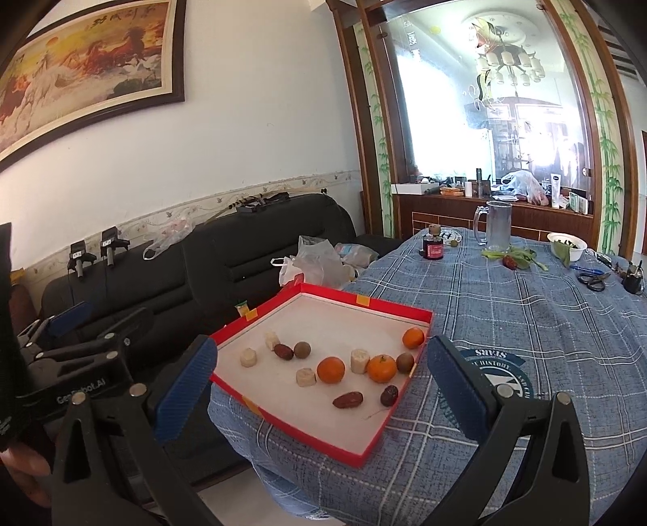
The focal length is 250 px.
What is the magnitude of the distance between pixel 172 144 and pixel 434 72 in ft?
5.116

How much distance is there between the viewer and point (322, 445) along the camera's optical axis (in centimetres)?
17.8

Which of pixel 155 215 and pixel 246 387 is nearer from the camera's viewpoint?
pixel 246 387

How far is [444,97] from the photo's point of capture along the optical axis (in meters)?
1.097

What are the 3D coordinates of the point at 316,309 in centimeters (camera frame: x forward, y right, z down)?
(43.6, -0.7, 7.3)

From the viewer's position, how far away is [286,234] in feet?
4.238

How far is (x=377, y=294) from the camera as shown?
486 millimetres

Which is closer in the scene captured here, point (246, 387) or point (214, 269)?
point (246, 387)

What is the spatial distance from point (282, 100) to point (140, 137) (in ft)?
2.978

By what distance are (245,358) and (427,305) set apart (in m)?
0.321

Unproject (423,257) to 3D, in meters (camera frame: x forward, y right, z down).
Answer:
(0.630, 0.275, -0.028)

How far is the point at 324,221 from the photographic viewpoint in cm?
145.6

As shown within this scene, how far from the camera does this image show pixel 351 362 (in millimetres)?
285

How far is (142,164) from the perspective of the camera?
0.941 m

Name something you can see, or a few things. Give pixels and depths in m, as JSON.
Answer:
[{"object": "red tray", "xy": [370, 445], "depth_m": 0.168}, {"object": "black sofa", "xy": [243, 259], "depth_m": 1.141}]

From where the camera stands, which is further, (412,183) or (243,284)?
(412,183)

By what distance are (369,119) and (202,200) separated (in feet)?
3.983

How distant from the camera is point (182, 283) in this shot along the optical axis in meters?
0.961
